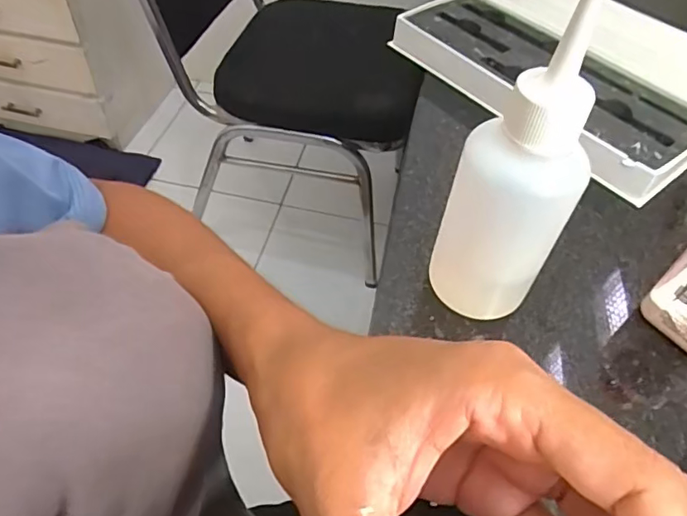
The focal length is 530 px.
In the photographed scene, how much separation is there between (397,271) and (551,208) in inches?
3.69

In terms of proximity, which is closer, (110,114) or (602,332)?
(602,332)

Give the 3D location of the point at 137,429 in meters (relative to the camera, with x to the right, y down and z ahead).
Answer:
(-0.066, 0.055, 0.174)

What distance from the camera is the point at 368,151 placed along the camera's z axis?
0.91 metres

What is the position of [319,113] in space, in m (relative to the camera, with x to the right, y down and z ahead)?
(-0.040, -0.251, 0.894)

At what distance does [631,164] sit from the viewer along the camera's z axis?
30.1cm

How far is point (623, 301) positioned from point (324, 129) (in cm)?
70.0

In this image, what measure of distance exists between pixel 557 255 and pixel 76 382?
9.10 inches

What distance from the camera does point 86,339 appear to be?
0.16m

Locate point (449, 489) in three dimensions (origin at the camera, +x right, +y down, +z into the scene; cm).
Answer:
(3.6, 7.7, 18.3)

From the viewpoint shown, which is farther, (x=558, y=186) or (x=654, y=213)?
(x=654, y=213)

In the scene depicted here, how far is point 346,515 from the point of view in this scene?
0.14m

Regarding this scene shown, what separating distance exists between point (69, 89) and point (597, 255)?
1.33 meters

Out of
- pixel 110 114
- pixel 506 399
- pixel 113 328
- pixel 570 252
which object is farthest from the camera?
pixel 110 114

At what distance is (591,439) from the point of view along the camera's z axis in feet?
0.42

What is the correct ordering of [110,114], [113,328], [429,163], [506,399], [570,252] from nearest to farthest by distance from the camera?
1. [506,399]
2. [113,328]
3. [570,252]
4. [429,163]
5. [110,114]

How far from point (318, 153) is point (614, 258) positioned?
71.7 centimetres

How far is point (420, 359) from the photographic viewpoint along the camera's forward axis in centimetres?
15.8

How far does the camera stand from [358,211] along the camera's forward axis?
1005mm

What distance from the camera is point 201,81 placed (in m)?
1.64

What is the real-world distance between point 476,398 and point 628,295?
17.0cm

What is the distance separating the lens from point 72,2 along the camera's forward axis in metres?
1.07
